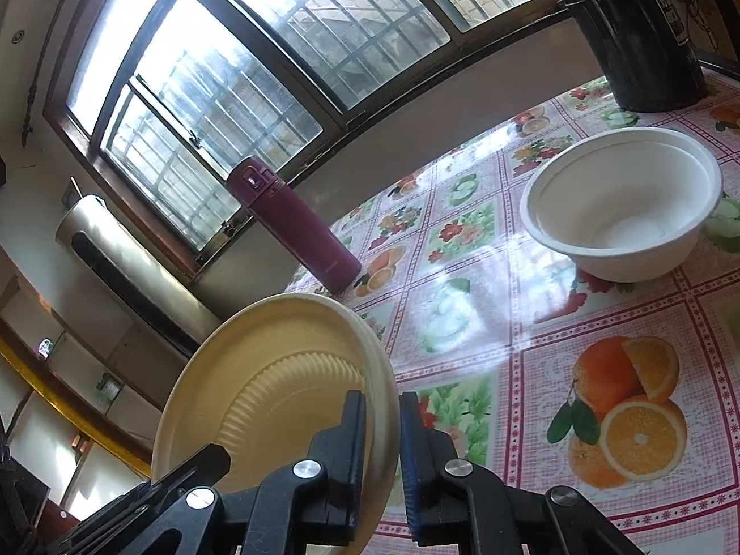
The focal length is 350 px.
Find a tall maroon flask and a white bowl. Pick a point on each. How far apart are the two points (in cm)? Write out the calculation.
Tall maroon flask: pixel (281, 211), depth ≈ 43.2 cm
White bowl: pixel (624, 201), depth ≈ 21.6 cm
Difference across the image ≈ 32.3 cm
Depth difference = 43.2 - 21.6 = 21.6 cm
Distance = sqrt(difference across the image^2 + depth difference^2) = sqrt(32.3^2 + 21.6^2) = 38.9 cm
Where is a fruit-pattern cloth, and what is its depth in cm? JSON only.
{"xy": [672, 397], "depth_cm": 12.4}
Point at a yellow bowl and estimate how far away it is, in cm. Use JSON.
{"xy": [272, 377], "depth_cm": 19.0}
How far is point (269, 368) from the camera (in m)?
0.191
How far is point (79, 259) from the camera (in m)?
1.379
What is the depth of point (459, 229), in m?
0.386
